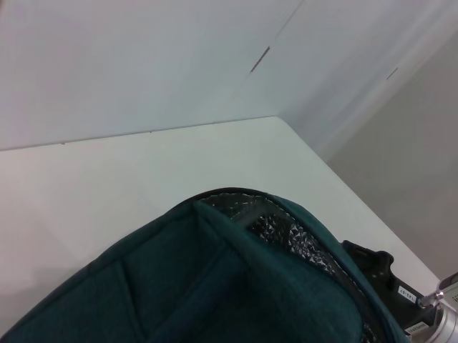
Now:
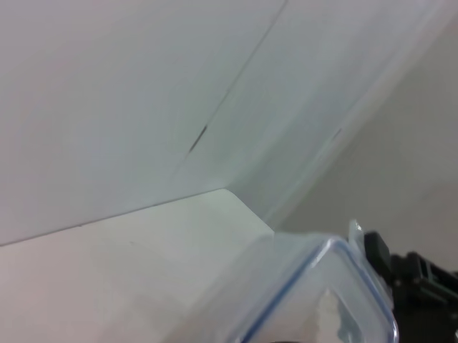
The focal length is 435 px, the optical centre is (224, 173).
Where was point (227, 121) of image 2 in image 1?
[289, 44]
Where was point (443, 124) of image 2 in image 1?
out of view
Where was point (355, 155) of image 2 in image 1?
[408, 97]
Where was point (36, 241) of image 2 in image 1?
[113, 141]
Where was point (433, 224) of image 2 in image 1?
out of view
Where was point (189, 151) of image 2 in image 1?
[250, 71]
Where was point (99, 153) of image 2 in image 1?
[173, 63]
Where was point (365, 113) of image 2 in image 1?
[424, 53]
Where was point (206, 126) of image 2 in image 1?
[268, 46]
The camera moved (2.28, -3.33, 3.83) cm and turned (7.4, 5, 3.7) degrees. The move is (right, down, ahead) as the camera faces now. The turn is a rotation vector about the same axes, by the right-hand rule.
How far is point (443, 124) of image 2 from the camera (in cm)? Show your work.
Same point in image 1: out of view, so can't triangulate
Estimated depth ≈ 145.8 cm
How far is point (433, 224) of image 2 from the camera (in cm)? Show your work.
Same point in image 1: out of view, so can't triangulate
Estimated depth ≈ 151.1 cm
